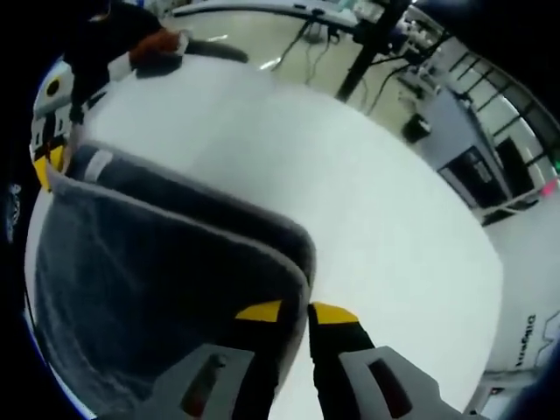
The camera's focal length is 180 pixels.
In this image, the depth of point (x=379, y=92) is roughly 1.70m.
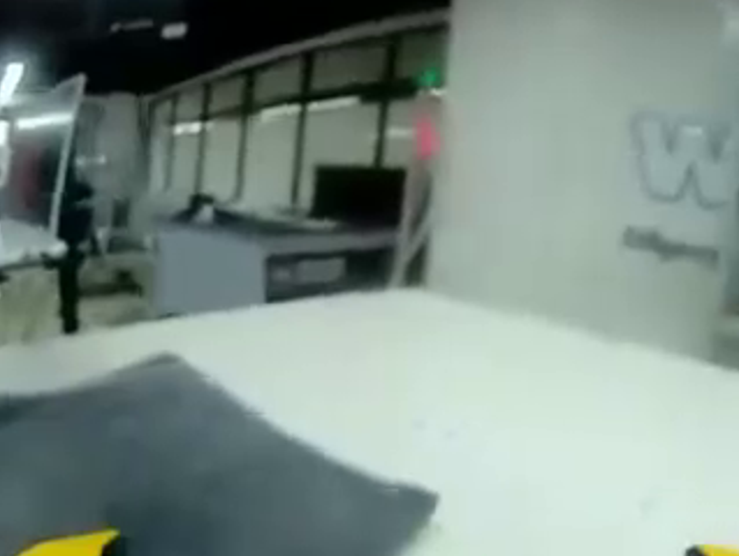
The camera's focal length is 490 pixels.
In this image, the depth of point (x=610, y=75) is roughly 2.30m.
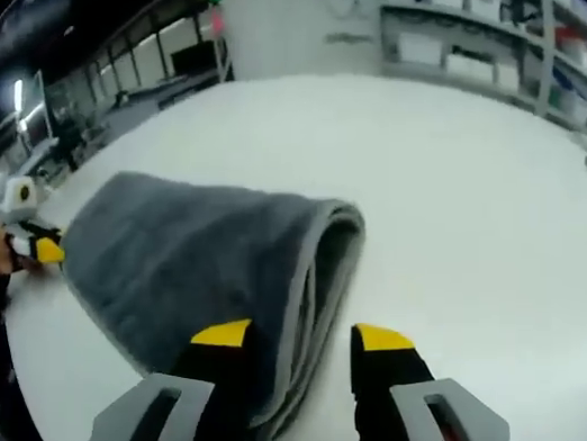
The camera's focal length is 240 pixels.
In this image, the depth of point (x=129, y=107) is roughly 1.76m.
